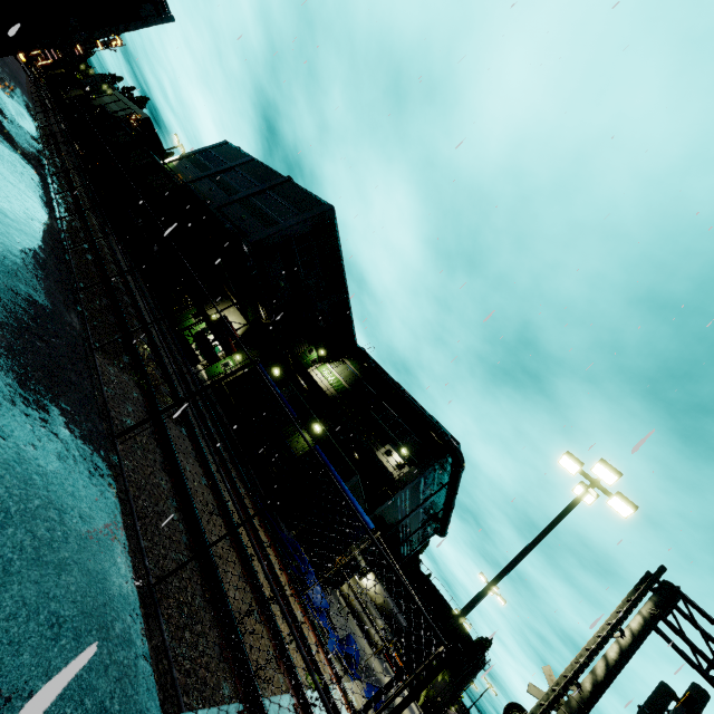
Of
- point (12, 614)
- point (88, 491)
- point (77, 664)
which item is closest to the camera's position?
point (77, 664)

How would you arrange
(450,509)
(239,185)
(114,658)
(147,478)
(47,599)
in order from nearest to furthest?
1. (47,599)
2. (114,658)
3. (147,478)
4. (239,185)
5. (450,509)

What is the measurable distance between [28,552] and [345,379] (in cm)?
3518

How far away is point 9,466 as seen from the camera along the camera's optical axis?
9.62 ft

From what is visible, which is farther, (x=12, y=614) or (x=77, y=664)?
(x=12, y=614)

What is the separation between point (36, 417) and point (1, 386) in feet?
1.34

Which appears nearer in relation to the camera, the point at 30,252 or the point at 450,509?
the point at 30,252

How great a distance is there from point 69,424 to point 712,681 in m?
15.4

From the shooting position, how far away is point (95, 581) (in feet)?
9.88

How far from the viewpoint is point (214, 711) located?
3.25 metres

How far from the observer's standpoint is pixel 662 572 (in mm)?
10141

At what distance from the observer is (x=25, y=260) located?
5.90m

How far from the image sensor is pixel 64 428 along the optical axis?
12.7 ft

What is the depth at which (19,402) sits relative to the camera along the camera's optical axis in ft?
11.5

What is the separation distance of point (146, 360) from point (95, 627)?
24.9 ft

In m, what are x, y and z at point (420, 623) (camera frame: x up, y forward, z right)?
(-42.83, 57.47, 10.15)

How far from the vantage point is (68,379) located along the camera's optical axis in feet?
15.3

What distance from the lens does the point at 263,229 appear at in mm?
28078

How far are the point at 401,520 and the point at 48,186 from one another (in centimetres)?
3514

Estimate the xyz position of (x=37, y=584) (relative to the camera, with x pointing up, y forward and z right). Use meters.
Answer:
(-1.63, 2.57, -2.30)

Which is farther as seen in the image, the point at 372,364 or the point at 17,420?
the point at 372,364

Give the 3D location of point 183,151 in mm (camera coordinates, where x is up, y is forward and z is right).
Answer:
(23801, 41281, -20060)

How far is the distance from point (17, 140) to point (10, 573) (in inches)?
636
